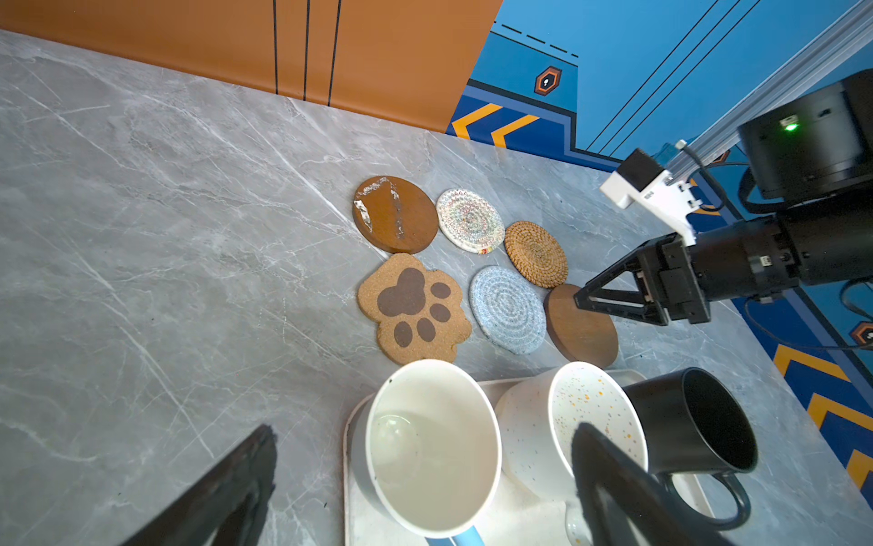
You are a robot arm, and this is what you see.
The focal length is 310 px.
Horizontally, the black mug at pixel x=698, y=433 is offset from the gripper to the right.
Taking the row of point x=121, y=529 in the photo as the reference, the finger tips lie above it.
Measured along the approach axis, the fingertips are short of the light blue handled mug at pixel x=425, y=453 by 101 mm.
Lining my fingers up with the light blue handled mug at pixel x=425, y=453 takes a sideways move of 2 mm to the right.
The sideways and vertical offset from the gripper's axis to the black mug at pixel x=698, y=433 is 230 mm to the right and 143 mm down.
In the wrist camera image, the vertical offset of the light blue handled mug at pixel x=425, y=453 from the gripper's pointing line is 156 mm down.
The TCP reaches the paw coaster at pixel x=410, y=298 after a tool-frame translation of 13 mm to the left, 89 mm down and 221 mm forward.
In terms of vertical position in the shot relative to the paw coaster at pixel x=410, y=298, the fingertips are further down.
